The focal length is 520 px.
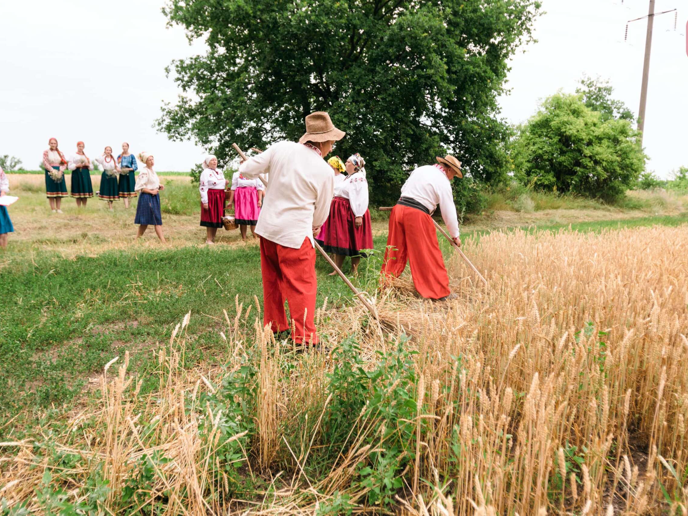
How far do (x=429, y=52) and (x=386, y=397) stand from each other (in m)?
13.9

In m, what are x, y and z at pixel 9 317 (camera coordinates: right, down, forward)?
(-3.15, 0.56, 4.97)

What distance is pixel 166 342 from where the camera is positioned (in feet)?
14.8

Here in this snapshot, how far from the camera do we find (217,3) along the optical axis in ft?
49.6

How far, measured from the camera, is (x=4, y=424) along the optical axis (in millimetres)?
3036

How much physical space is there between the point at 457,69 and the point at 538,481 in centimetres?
1500

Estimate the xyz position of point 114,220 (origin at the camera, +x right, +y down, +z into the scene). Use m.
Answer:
(-5.48, -0.90, 12.53)

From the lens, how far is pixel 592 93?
3380 centimetres

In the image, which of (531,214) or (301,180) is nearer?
(301,180)

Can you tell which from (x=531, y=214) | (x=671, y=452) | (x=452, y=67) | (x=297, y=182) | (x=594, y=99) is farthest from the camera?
(x=594, y=99)

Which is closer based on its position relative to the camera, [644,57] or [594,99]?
[644,57]

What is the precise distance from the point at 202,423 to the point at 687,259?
539 centimetres

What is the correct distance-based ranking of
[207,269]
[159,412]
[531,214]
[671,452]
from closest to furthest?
[671,452]
[159,412]
[207,269]
[531,214]

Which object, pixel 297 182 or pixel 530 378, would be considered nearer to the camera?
pixel 530 378

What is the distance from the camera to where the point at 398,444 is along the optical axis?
2.50 m

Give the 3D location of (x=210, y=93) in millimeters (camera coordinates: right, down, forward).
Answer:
(-4054, -5014, 15895)

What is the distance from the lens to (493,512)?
1.53m

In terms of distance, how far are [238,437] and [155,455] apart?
1.26 ft

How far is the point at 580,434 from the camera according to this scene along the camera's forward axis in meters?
2.57

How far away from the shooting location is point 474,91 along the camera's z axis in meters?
16.3

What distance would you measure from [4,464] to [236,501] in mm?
1278

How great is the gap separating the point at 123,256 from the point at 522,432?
24.3 feet

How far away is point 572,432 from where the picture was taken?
2.74 meters
